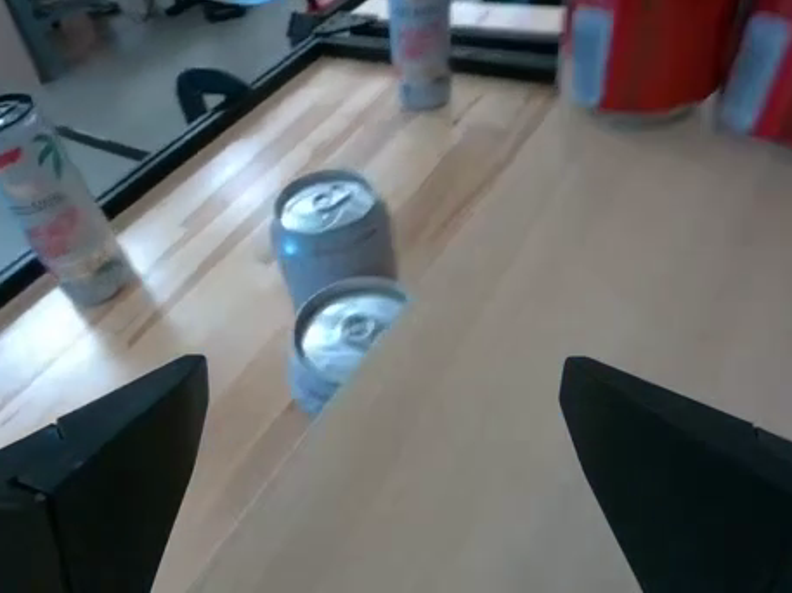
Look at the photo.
[request] Need to align with the red can at (x=650, y=14): what's my horizontal and vertical correction? Reply in plain English.
[reply] 4.1 inches right and 3.1 inches up.
[request] How far to go forward till I'm level with the red can at (x=650, y=14)? Reply in plain English.
[reply] Around 5.2 inches to go.
